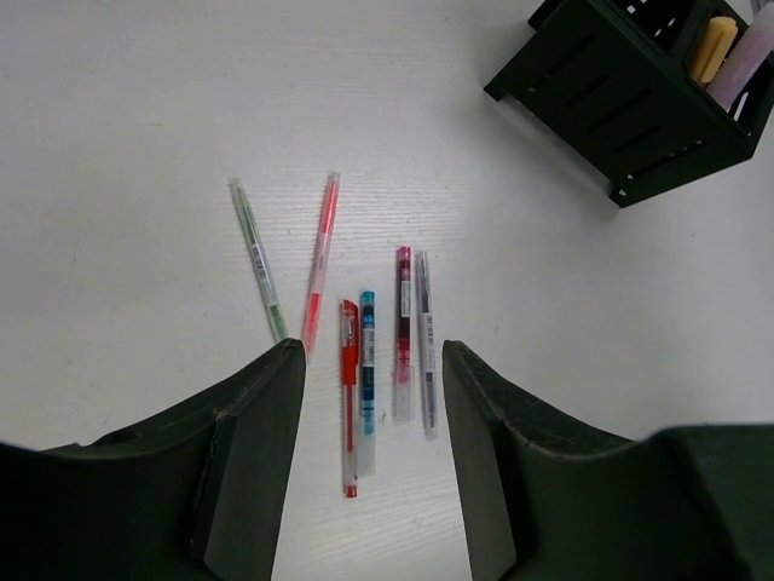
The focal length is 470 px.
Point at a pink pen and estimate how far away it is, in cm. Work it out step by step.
Pixel: (404, 393)
Edge pixels: (403, 247), (403, 420)
Apparent size = 420 - 247 = 173 px
Real size ≈ 14.0 cm
Distance from the camera = focal length · real size / apparent size = 470 · 14.0 / 173 = 38.0 cm
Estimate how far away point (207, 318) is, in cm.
33.9
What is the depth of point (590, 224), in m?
0.463
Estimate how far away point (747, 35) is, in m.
0.367
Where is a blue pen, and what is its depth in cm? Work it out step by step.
Pixel: (367, 447)
Edge pixels: (366, 291), (366, 475)
Apparent size = 475 - 291 = 184 px
Real size ≈ 14.1 cm
Distance from the camera = focal length · real size / apparent size = 470 · 14.1 / 184 = 36.0 cm
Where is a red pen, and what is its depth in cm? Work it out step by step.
Pixel: (351, 326)
Edge pixels: (350, 301), (350, 496)
Apparent size = 496 - 301 = 195 px
Real size ≈ 14.7 cm
Distance from the camera = focal length · real size / apparent size = 470 · 14.7 / 195 = 35.4 cm
